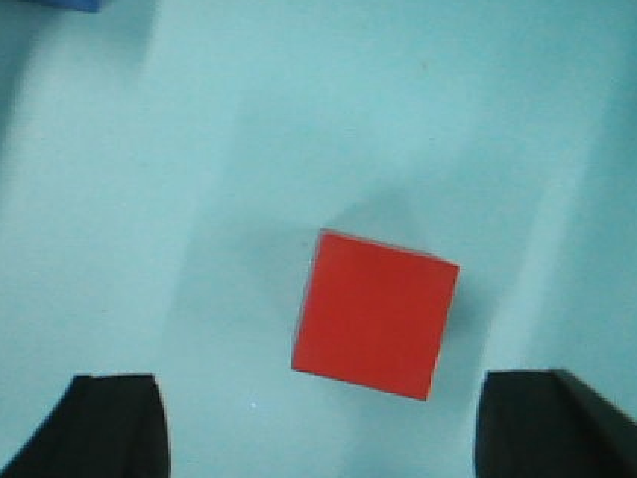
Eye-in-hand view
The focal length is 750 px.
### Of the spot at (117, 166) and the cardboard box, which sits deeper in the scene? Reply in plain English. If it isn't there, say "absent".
absent

### Locate a red cube and estimate the distance from the camera (cm). If it isn't there, say "absent".
(373, 314), 18 centimetres

### What's the range from the camera to the spot at (182, 134)? Round it. Reply in plain English.
The distance between the lens and the spot at (182, 134) is 23 centimetres.

### Quick sanity check: the spot at (328, 330) more than 10 centimetres out from the camera?
yes

